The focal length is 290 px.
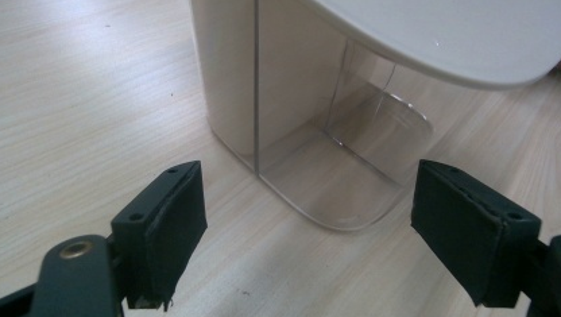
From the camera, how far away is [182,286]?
0.473 feet

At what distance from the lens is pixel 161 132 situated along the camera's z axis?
0.689ft

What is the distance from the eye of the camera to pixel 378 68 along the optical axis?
29.1 cm

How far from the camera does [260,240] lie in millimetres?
163

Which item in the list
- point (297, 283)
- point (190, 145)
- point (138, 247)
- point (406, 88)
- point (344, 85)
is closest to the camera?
point (138, 247)

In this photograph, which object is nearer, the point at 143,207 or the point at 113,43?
the point at 143,207

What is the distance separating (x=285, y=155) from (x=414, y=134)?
10.9cm

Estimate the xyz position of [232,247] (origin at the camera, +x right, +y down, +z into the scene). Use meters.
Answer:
(-0.026, 0.049, 0.160)

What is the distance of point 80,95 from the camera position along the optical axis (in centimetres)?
22.9

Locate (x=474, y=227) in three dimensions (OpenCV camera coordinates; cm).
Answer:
(4.7, 1.7, 7.1)

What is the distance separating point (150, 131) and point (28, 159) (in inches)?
2.91

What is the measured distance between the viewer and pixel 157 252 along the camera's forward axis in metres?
0.07

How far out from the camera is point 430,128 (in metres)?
0.24

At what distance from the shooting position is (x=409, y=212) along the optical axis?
184mm

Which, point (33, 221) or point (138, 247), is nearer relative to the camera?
point (138, 247)

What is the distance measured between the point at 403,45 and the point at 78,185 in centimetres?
18.9

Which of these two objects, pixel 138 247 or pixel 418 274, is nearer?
pixel 138 247

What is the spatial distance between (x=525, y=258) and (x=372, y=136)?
0.552 feet

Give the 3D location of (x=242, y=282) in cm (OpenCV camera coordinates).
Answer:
(-1.9, 6.3, 14.8)

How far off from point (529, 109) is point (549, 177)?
0.09 m

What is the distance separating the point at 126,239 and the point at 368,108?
22.3 cm

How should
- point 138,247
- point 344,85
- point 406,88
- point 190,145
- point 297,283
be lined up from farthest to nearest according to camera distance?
point 406,88, point 344,85, point 190,145, point 297,283, point 138,247

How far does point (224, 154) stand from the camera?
202 mm
